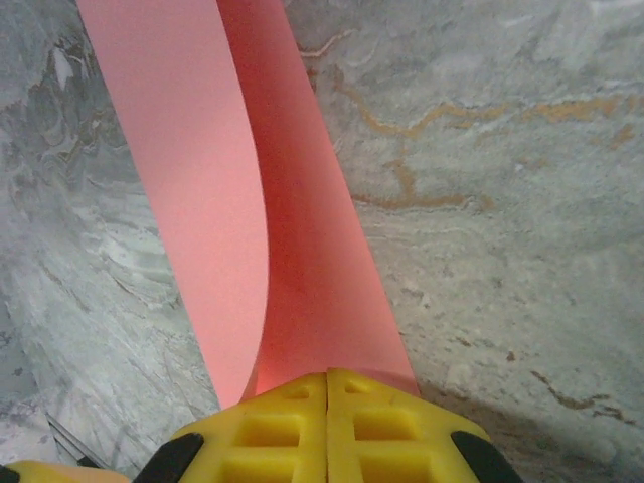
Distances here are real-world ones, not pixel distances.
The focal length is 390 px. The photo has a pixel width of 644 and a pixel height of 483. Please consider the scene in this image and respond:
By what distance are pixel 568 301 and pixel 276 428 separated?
5.7cm

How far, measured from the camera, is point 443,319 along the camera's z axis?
8.5 centimetres

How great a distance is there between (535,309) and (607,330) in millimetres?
11

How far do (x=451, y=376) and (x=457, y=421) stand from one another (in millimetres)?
22

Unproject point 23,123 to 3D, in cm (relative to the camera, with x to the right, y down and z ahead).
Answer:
(-19.9, -7.9, 25.8)

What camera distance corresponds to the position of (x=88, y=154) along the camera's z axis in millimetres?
197

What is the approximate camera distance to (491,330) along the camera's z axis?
0.079 meters

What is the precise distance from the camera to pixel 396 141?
0.265ft

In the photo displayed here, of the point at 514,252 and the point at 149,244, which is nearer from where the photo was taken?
the point at 514,252

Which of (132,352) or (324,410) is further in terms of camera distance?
(132,352)

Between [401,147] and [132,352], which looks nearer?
[401,147]

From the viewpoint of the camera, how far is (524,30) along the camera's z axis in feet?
0.200

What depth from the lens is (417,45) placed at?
0.073m

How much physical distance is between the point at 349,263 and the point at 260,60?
5.5cm

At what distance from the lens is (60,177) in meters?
0.237

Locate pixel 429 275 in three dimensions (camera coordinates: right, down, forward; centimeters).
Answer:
(2.3, 0.7, 8.5)

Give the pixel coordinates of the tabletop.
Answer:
[522,200]

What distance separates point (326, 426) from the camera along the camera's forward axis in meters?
0.067
